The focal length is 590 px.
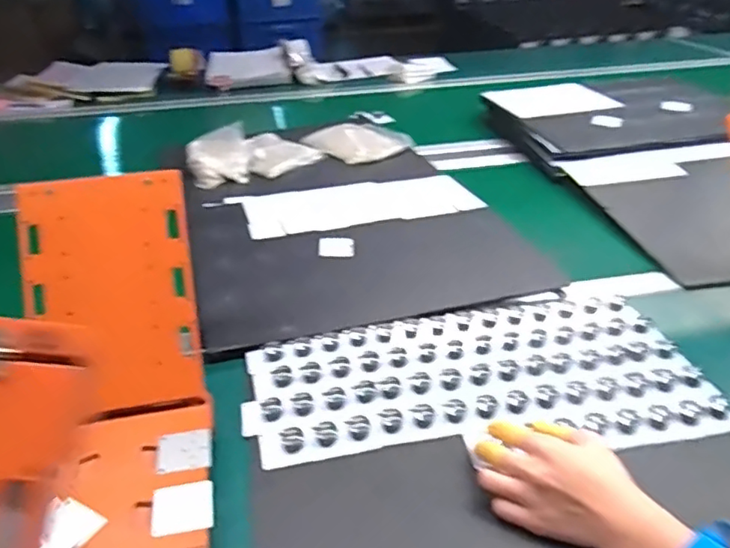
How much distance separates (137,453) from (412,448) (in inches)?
10.29

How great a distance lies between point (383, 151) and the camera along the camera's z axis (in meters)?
1.141

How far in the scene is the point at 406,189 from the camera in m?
1.003

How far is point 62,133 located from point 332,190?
800mm

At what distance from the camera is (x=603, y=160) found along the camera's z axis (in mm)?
1069

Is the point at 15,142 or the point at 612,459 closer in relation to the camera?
the point at 612,459

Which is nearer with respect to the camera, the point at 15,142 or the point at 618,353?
the point at 618,353

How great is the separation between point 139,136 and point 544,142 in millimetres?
990

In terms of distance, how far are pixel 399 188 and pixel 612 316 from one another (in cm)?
40.8

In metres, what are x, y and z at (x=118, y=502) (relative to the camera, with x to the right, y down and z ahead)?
(-0.211, 0.195, 0.497)

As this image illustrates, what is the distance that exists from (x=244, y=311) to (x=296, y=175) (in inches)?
16.26

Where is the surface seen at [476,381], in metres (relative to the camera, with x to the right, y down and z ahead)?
(0.121, 0.117, 0.655)

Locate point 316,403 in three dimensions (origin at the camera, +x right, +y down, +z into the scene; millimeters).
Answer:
(-52, 136, 620)

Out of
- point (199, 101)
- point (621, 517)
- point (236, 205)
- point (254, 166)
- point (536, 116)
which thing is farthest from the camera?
point (199, 101)

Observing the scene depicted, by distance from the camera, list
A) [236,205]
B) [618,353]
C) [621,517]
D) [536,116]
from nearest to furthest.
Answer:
[621,517]
[618,353]
[236,205]
[536,116]

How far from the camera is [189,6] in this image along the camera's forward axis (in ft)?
8.377

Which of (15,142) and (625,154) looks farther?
(15,142)

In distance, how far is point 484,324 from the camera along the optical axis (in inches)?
28.68

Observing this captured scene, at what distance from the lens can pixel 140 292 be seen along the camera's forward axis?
0.578 metres

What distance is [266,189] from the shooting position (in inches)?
40.33

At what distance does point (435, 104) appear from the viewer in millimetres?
1513

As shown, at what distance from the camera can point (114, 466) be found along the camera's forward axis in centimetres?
52.7

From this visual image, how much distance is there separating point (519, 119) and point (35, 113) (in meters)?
1.159
